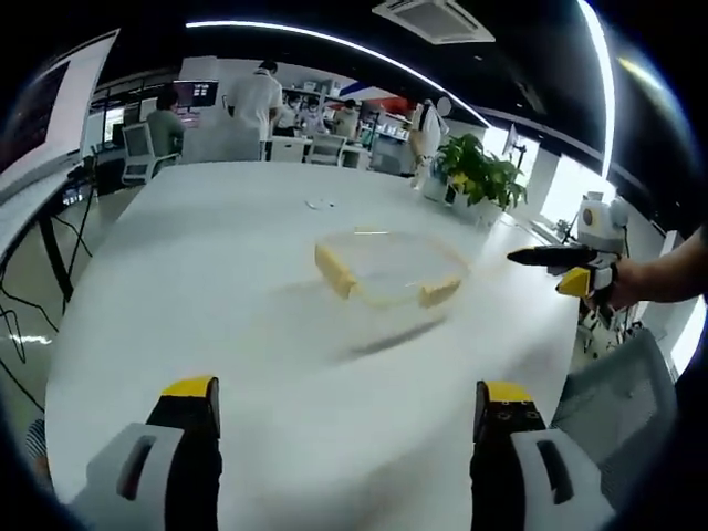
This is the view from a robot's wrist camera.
In this image, the depth of the point at 487,266 is roughly 486 millimeters.
In this image, the depth of the point at 383,450 is roughly 138 millimeters.
In this image, the depth of the point at 410,313 is roughly 284 millimeters.
In this image, the depth of the point at 453,148 is roughly 734 millimeters.
In this image, the depth of the point at 373,404 is roughly 173 millimeters.
In this image, the depth of the point at 251,152 is roughly 1130 millimeters.
The depth of the point at 201,227 is 340 millimeters.
